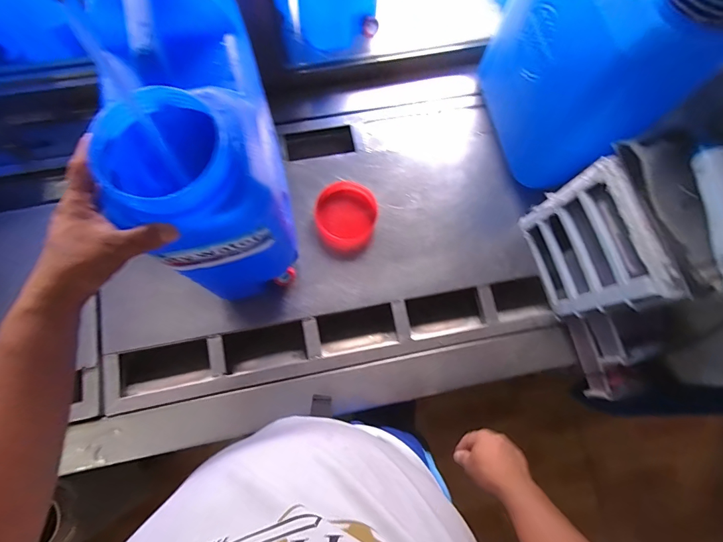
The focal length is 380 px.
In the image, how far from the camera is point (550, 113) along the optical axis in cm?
63.6

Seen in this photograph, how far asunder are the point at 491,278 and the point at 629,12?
0.45 m

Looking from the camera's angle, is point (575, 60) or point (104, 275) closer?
point (104, 275)

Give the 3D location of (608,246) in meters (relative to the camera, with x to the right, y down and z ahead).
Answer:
(0.379, -0.037, 0.589)

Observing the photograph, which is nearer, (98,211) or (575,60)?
(98,211)

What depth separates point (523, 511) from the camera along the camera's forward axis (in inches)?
16.91

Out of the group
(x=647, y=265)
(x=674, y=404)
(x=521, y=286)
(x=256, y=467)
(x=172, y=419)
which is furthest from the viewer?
(x=674, y=404)

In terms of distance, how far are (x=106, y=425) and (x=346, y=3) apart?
0.94 meters

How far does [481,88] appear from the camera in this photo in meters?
0.88

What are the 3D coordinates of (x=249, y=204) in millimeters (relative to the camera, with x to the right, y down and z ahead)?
(-116, -69, 396)

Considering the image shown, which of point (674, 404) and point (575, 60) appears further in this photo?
point (674, 404)

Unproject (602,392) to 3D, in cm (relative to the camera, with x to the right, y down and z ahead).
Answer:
(42.9, 21.7, 68.4)

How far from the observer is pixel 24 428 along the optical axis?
0.977 ft

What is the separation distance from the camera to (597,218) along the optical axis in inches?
23.47

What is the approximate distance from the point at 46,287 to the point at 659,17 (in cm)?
70.1

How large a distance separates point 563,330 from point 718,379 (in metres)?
0.23

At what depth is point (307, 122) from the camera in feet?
2.88

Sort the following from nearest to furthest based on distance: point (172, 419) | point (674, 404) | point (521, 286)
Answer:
1. point (172, 419)
2. point (521, 286)
3. point (674, 404)

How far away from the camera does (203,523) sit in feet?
1.01

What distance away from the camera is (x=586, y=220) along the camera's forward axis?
2.035ft

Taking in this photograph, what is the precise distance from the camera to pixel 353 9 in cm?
83.3

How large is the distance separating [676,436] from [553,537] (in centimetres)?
127.2

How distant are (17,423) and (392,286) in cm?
56.9
